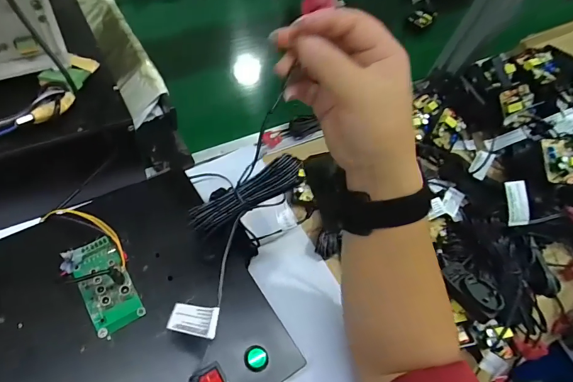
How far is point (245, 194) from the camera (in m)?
0.248
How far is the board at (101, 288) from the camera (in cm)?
30.4
